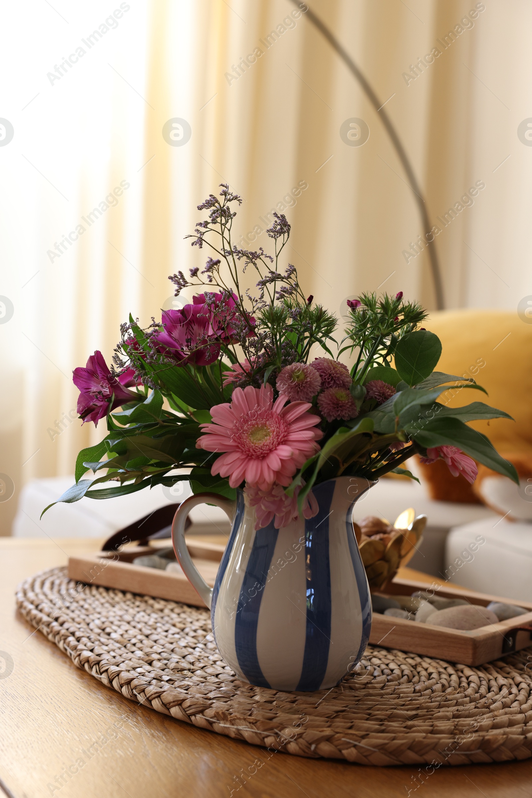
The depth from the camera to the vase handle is 35 inches.
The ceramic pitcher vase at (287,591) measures 7 inches across.
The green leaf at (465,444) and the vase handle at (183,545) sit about 11 inches from each other.
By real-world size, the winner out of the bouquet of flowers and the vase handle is the bouquet of flowers.
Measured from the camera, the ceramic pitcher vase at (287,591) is 32 inches away.
